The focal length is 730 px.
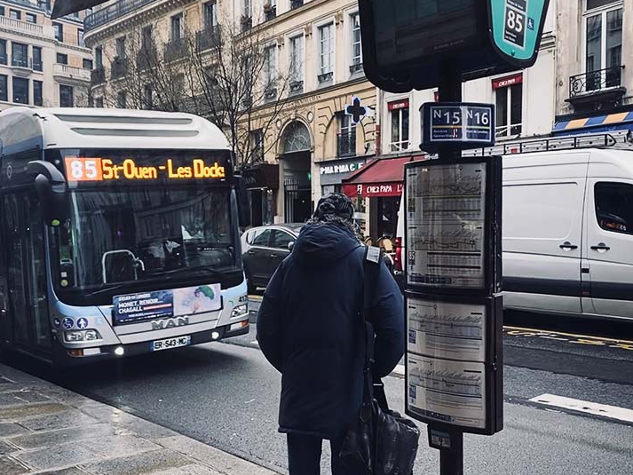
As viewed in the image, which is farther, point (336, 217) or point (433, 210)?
point (336, 217)

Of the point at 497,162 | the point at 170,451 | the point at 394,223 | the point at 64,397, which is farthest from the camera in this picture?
the point at 394,223

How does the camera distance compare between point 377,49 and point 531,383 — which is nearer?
point 377,49

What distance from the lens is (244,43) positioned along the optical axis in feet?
86.0

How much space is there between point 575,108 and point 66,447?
16.8 metres

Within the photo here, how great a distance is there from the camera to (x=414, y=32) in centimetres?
272

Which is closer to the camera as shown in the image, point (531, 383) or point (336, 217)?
point (336, 217)

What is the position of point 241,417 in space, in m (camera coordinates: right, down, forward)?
(-0.69, 1.64, 6.66)

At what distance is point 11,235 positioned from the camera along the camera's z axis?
8.51 metres

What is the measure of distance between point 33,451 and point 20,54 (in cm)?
7264

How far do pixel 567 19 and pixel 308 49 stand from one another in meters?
11.6

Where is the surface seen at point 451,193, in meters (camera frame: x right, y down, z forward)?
(0.50, -0.17, 2.74)

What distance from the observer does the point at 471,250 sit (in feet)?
8.93

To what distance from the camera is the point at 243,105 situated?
87.3 ft

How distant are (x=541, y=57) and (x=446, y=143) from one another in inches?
752

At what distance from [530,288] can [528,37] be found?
8.84 metres

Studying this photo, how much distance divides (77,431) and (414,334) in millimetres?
4002

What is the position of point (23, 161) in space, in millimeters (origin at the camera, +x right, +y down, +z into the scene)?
(-3379, -880, 8255)

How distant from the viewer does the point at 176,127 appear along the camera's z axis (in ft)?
28.5

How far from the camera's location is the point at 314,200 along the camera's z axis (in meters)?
28.3

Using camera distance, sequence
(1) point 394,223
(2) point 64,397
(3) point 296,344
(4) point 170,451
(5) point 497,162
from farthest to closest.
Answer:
(1) point 394,223 > (2) point 64,397 > (4) point 170,451 > (3) point 296,344 > (5) point 497,162

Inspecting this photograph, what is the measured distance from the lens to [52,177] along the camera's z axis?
289 inches

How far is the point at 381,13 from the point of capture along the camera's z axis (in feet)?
9.32
